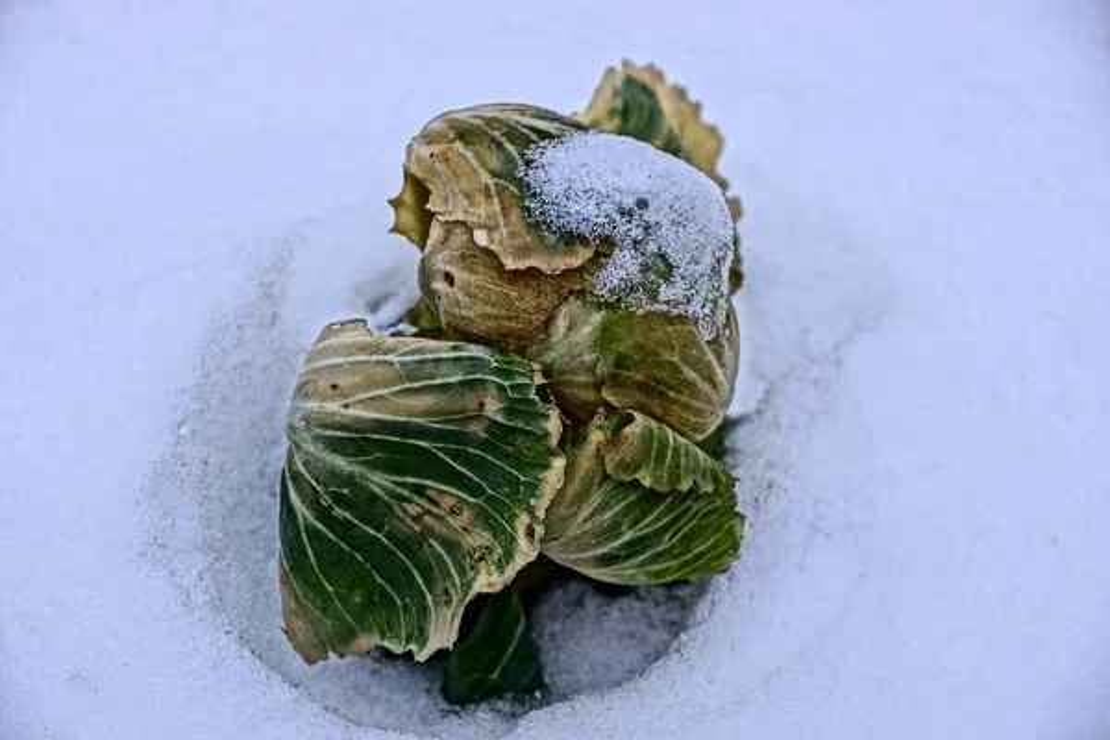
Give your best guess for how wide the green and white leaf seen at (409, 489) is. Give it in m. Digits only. 0.139
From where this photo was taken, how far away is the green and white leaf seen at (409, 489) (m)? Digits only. 0.743
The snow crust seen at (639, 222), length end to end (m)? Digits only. 0.104
